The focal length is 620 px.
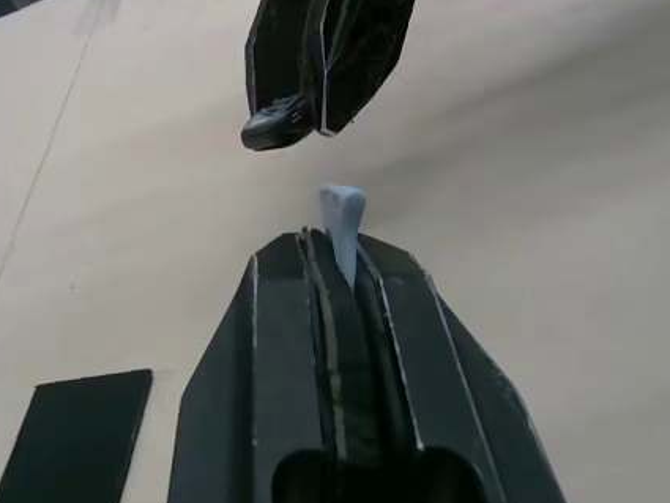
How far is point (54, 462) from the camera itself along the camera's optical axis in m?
0.224

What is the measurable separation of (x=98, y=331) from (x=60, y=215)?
105 mm

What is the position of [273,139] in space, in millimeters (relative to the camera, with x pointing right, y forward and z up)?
(-20, 194, 35)

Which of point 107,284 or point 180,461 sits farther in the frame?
point 107,284

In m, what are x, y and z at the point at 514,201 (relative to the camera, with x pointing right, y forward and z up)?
(0.068, 0.244, 0.019)

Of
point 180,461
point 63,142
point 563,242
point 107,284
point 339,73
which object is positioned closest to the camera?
point 180,461

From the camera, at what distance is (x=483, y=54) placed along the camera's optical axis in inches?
12.46

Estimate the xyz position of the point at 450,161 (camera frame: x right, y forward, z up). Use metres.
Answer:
(0.048, 0.270, 0.039)

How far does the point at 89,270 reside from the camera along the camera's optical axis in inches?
11.63

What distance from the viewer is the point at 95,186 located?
13.64 inches

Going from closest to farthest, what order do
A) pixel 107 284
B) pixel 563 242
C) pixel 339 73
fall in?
pixel 339 73 < pixel 563 242 < pixel 107 284

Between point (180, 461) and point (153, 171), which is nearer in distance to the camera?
point (180, 461)

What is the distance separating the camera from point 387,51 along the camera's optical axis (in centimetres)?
18.4

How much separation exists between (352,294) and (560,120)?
0.730ft

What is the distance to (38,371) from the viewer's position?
259 millimetres

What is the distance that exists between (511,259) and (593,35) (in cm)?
14.5

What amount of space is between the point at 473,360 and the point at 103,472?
18.8 cm

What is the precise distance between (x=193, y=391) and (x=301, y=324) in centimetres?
1.4

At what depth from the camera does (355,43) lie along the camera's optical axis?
0.570 feet

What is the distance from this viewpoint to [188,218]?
300mm

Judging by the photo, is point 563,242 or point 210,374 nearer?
point 210,374

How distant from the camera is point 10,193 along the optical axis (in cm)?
37.3
